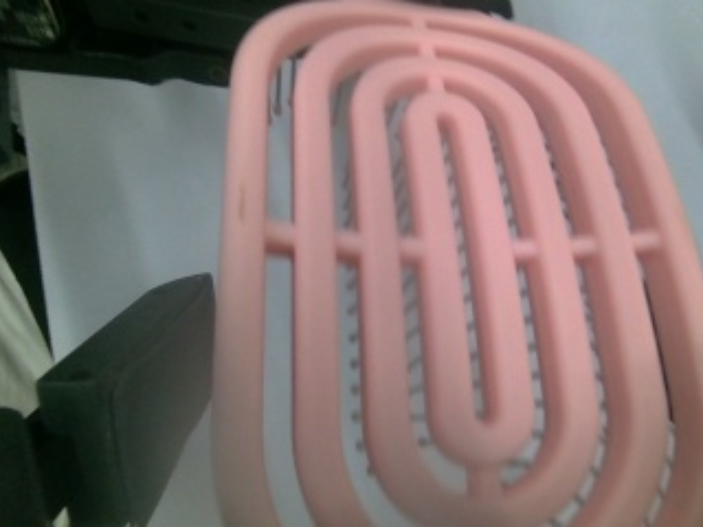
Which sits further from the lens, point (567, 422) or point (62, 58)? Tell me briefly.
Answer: Point (62, 58) is the more distant one.
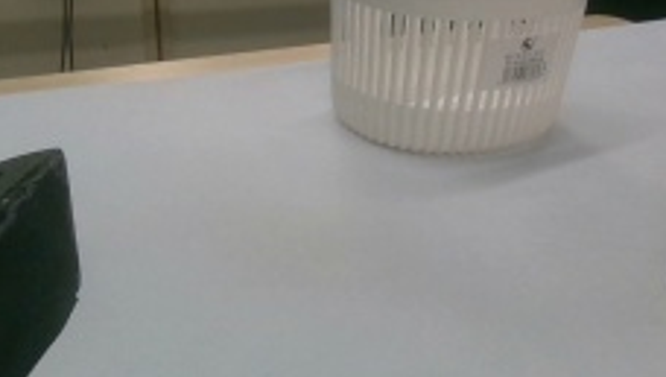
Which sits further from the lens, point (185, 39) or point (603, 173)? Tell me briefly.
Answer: Point (185, 39) is the more distant one.
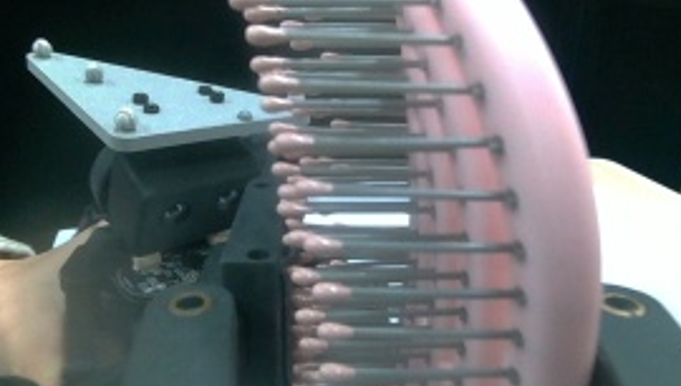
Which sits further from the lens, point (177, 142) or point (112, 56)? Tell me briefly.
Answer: Point (112, 56) is the more distant one.
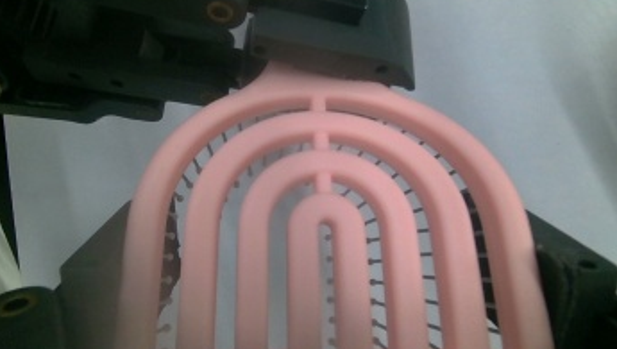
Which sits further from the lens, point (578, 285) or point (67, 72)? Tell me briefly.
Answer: Point (67, 72) is the more distant one.
